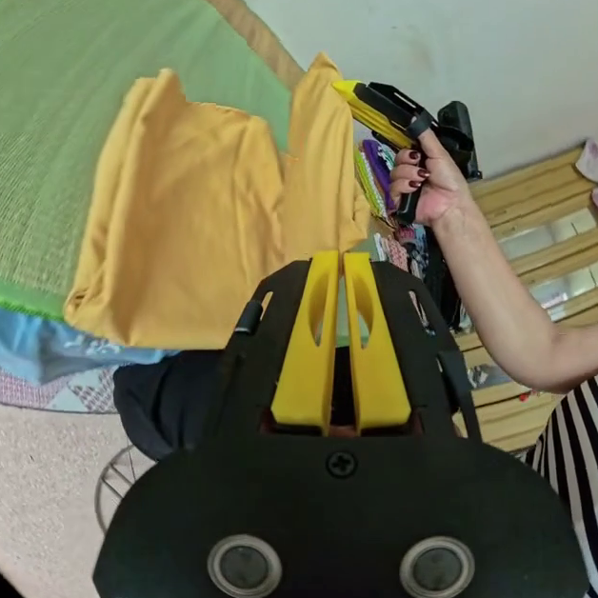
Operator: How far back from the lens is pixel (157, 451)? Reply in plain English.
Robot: Around 10 in.
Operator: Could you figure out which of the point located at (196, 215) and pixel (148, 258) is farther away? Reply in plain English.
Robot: The point located at (196, 215) lies farther out.
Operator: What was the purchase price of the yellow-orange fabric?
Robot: The price of the fabric cannot be determined from the photograph.
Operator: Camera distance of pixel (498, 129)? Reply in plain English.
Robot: Looks like 33 in.
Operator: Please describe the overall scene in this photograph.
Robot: A black gripper with yellow fingers is in the foreground, facing a yellow-orange piece of fabric that hangs over the edge of a green woven surface. On the right, a person with dark nail polish and a black-and-white striped garment is holding a similar black and yellow gripper. Other fabrics and some pale wooden slats are visible in the background.
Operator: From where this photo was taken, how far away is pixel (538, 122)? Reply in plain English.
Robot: It's roughly 29 in from the lens.
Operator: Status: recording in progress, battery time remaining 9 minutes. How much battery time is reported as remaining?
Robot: The reported remaining battery time is 9 minutes.
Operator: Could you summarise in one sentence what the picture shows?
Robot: The picture shows two black and yellow grippers, one of them held in a person's hand, near a yellow-orange cloth on a green woven surface.
